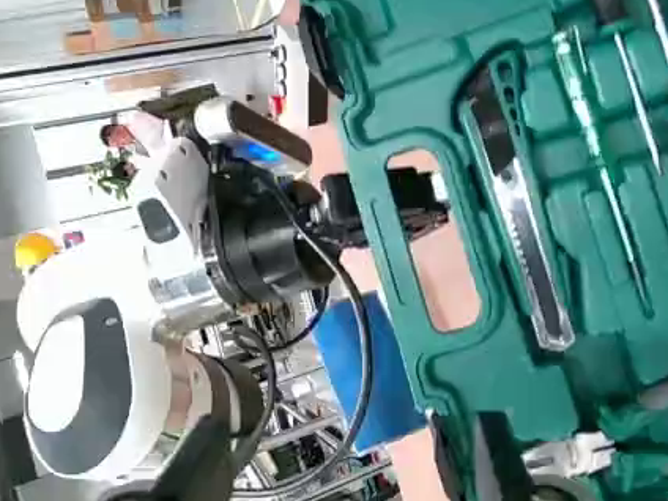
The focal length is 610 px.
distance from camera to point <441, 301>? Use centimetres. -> 84.8 centimetres
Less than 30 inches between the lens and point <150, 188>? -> yes
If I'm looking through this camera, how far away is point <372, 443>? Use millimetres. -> 922 millimetres
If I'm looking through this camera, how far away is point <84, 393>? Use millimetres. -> 389 millimetres
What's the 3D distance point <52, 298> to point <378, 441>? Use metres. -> 0.628 metres
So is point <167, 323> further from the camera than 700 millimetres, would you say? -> no
